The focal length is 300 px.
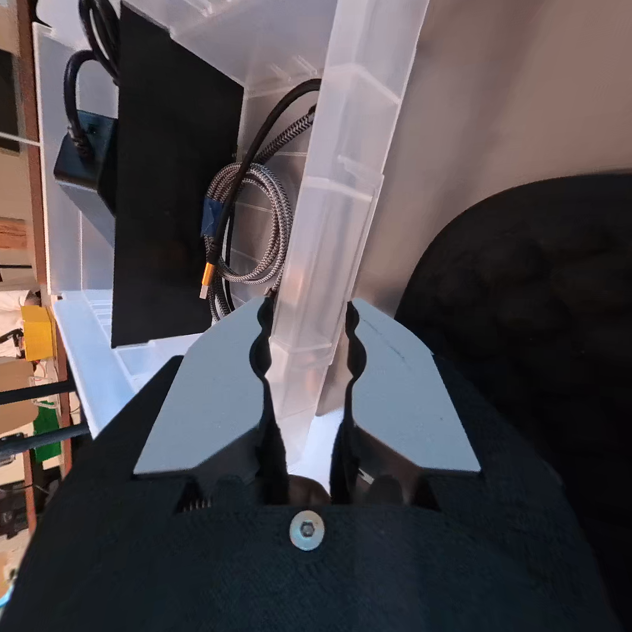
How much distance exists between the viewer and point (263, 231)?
0.20 metres

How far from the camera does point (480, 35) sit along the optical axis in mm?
111

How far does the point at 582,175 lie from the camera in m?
0.09

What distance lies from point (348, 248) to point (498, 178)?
0.06m

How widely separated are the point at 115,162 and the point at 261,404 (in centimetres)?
17.5

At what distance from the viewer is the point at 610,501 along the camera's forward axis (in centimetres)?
7.7

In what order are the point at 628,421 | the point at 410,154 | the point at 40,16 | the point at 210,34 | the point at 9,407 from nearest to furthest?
the point at 628,421, the point at 410,154, the point at 210,34, the point at 40,16, the point at 9,407

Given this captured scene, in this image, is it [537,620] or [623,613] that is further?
[623,613]

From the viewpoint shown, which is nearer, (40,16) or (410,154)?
(410,154)

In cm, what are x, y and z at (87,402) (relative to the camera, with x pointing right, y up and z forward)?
(-12.5, -4.7, 16.0)

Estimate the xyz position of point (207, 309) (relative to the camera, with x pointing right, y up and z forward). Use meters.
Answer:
(-0.088, 0.005, 0.241)

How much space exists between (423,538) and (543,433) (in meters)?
0.06

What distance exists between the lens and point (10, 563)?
1.78 m

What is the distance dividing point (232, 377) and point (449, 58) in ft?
0.47

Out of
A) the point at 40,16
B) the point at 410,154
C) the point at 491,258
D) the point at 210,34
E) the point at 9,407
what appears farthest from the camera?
the point at 9,407

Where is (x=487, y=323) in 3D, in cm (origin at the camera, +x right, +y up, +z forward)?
(5.4, -0.3, 9.6)

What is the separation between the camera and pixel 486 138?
11.1 cm

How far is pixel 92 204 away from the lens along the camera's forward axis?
0.577ft

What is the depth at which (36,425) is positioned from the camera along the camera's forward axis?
154.6 centimetres

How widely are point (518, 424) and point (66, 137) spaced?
0.832 feet

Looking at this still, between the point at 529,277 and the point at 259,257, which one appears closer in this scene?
the point at 529,277

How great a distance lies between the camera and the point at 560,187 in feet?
0.28

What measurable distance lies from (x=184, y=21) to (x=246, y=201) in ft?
0.30
